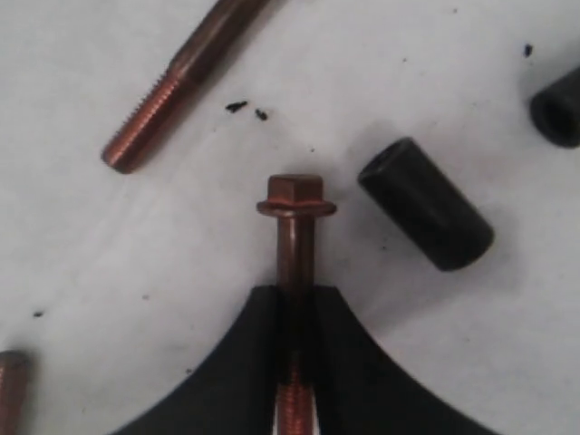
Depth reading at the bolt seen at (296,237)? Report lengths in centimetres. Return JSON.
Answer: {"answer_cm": 10.8}
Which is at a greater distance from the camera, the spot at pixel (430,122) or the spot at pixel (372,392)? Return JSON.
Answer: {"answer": "spot at pixel (430,122)"}
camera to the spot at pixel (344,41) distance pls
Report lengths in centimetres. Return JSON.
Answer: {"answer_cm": 12.2}
